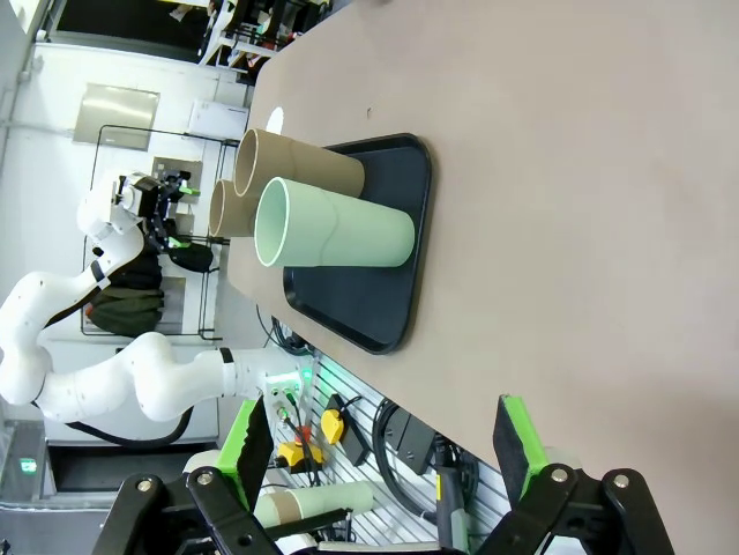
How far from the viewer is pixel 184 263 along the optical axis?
377.0 cm

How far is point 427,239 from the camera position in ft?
1.474

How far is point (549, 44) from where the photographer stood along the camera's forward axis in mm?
316

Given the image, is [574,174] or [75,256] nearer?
[574,174]

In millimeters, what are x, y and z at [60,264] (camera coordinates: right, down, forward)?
(-3075, -254, 3355)

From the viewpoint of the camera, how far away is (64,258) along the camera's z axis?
3368mm

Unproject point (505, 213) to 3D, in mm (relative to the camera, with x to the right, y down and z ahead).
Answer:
(123, -70, 364)

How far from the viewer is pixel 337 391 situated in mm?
864

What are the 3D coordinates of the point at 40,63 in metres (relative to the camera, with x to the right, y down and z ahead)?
(-3.173, -2.182, 2.670)

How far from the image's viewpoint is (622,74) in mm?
260

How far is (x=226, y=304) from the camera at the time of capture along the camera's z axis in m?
4.146

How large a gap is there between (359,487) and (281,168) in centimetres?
59.9

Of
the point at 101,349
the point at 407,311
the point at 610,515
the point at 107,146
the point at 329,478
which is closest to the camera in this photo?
the point at 610,515

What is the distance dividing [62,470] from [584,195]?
5.773 metres

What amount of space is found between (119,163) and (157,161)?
0.399 metres

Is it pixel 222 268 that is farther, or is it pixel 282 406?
pixel 222 268

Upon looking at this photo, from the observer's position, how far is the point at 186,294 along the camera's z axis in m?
4.084

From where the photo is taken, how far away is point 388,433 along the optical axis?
27.74 inches

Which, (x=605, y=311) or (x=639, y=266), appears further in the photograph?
(x=605, y=311)

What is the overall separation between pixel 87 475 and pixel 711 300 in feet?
18.897

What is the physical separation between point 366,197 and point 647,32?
39.4 centimetres

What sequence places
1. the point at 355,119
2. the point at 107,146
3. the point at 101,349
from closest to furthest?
the point at 355,119
the point at 107,146
the point at 101,349

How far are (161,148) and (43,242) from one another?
5.028 ft
